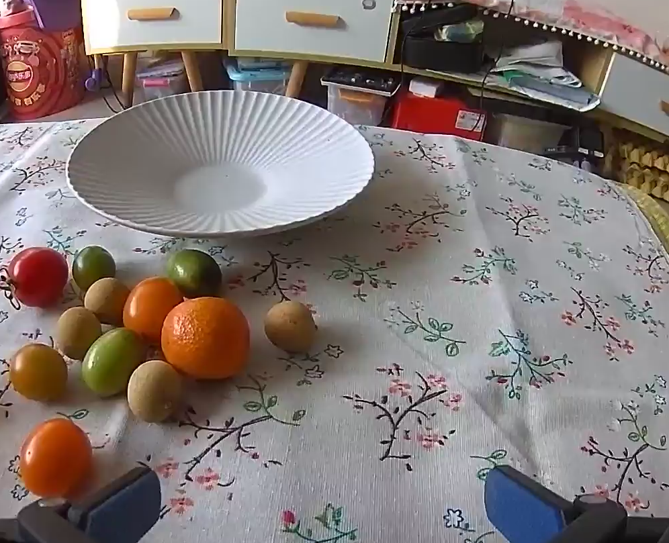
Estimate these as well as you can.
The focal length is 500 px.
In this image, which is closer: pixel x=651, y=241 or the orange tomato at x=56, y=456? the orange tomato at x=56, y=456
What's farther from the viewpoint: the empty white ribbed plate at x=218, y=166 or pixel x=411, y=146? pixel x=411, y=146
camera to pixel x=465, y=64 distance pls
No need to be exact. approximately 109 cm
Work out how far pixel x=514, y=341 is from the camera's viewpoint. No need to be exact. approximately 26 cm
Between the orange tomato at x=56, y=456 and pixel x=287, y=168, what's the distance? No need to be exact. approximately 26 cm
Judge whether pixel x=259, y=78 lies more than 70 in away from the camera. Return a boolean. false
